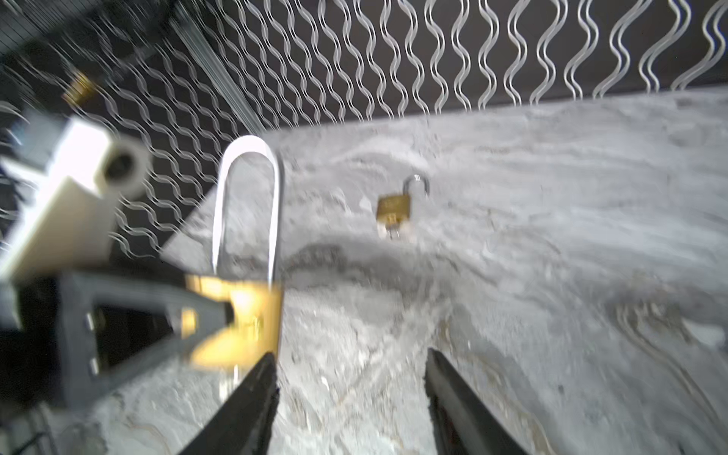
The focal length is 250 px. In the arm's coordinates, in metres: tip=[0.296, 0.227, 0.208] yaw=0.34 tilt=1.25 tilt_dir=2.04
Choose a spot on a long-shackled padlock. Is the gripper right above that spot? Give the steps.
Long-shackled padlock: pixel (239, 345)
Going straight down, the gripper lands at: (431, 430)
Offset right in the picture ≈ -0.077 m
Offset up in the picture ≈ 0.025 m
Picture right, in the arm's axes = (cos(yaw), sin(yaw)) = (cos(0.34), sin(0.34)) = (0.943, 0.333)
Picture up, in the arm's axes = (-sin(yaw), cos(yaw)) = (-0.333, 0.943)
Move = offset right × picture right + offset up × picture up = -0.077 × (0.943, 0.333) + 0.025 × (-0.333, 0.943) = (-0.081, -0.002) m
New position = tip + move = (0.296, 0.227) + (-0.081, -0.002) = (0.215, 0.225) m
Distance to move = √((-0.081)² + (-0.002)²) = 0.081 m
Lined up (within 0.02 m)? 0.081 ≥ 0.02, so no
